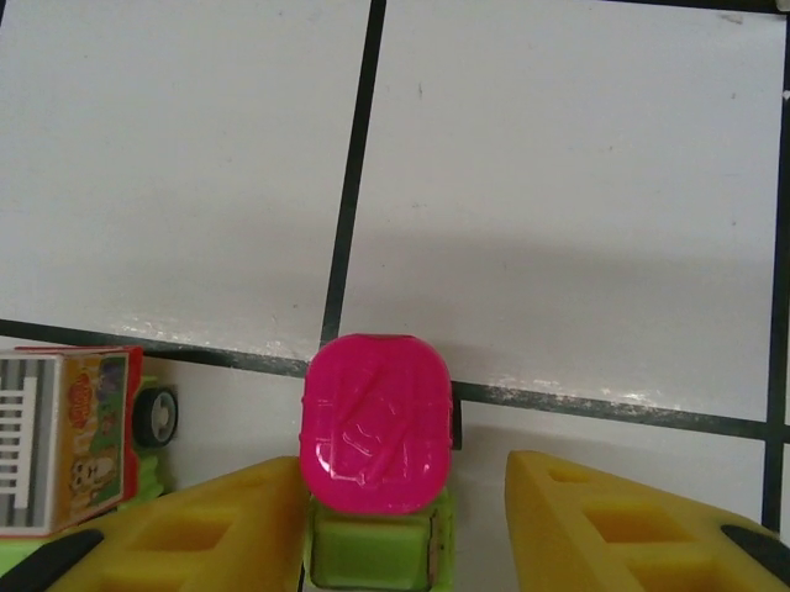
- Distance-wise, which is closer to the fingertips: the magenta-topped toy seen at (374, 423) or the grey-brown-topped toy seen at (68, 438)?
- It's the magenta-topped toy that's closer.
